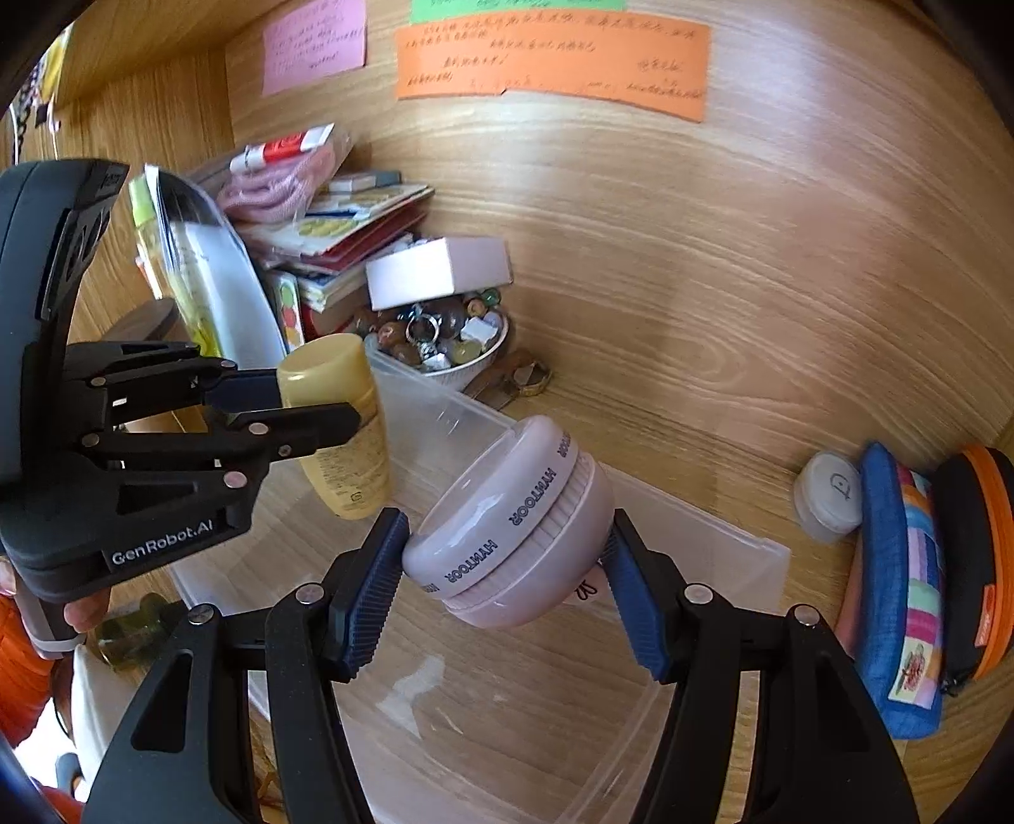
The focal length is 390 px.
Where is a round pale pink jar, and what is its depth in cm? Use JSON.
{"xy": [513, 526], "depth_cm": 8.5}
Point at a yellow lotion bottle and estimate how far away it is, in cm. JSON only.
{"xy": [352, 471], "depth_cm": 17.6}
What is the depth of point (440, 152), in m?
0.231
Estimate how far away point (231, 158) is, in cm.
24.8
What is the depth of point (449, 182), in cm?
24.5
